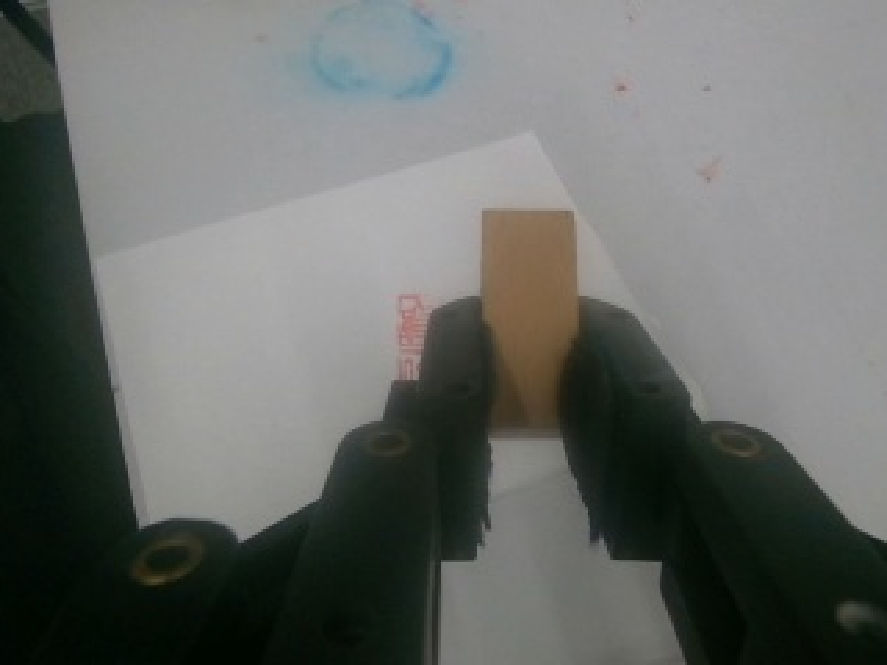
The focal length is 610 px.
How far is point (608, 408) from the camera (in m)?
0.080
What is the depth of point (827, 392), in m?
0.179
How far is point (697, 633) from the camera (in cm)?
6.6
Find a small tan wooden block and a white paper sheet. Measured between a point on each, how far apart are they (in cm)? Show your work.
Small tan wooden block: pixel (528, 278), depth ≈ 9.8 cm
White paper sheet: pixel (267, 375), depth ≈ 16.8 cm
Offset in the image plane ≈ 7.0 cm
Depth offset = 16.8 - 9.8 = 7.0 cm
Total distance = √(offset in the image plane² + depth offset²) = √(7.0² + 7.0²) = 9.9 cm
